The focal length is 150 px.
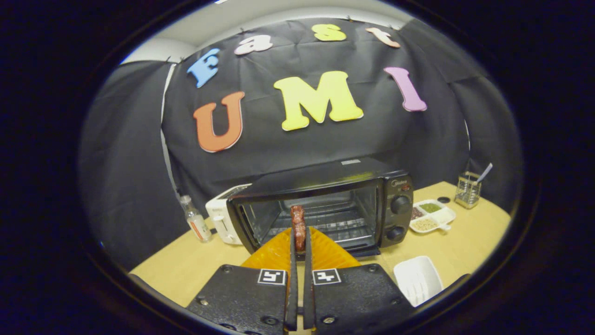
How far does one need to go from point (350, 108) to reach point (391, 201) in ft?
1.588

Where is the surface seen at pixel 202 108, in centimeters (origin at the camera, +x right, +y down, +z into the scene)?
(-51.1, -38.6, 59.2)

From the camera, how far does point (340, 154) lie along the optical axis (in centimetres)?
56.3

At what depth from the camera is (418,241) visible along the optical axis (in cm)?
23.6

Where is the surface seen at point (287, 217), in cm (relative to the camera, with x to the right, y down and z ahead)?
(-3.9, 14.2, 41.4)

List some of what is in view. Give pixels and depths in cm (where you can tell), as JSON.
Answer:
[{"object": "reddish-brown sausage", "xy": [298, 227], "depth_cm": 13.2}, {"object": "white slot toaster", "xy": [222, 218], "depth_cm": 33.3}, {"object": "toaster oven", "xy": [325, 204], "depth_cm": 44.6}, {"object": "wire holder", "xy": [467, 189]}, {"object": "light wooden desk", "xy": [465, 246]}, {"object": "white ribbed tray", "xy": [418, 279]}]

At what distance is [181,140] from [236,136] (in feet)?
1.225

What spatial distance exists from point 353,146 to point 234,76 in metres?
0.700

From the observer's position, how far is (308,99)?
553 millimetres

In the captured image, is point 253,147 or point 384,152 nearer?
point 384,152

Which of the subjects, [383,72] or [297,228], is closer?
[297,228]

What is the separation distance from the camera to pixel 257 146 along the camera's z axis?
0.595 meters

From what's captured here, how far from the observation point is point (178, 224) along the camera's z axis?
0.578m

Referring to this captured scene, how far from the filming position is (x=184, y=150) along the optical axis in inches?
24.64

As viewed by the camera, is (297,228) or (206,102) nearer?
(297,228)

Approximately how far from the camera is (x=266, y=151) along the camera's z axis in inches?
23.40

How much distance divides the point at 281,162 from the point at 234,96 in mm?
434

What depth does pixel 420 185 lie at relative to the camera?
54.2 centimetres
